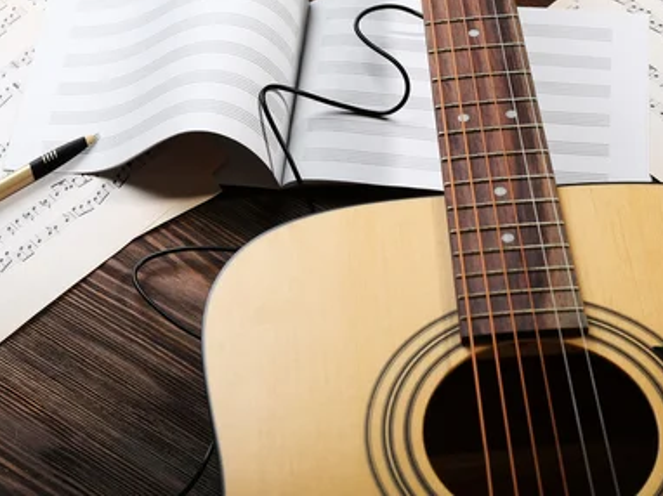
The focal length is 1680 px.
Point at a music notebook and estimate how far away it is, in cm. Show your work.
Pixel: (313, 47)
Edge pixels: (37, 58), (646, 99)
Span in the image = sqrt((646 - 37)^2 + (99 - 58)^2) = 610 px
Actual span ≈ 35.7 cm
Distance from the camera = focal length * actual span / span in the image = 1680 * 35.7 / 610 = 98.3 cm
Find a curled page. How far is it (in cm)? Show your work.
Pixel: (165, 56)
Edge pixels: (19, 115), (304, 4)
Span in the image = sqrt((304 - 19)^2 + (115 - 4)^2) = 306 px
Actual span ≈ 18.0 cm
Distance from the camera = focal length * actual span / span in the image = 1680 * 18.0 / 306 = 98.8 cm
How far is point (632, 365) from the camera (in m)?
0.807
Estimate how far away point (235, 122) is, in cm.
94.2
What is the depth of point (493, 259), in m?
0.843
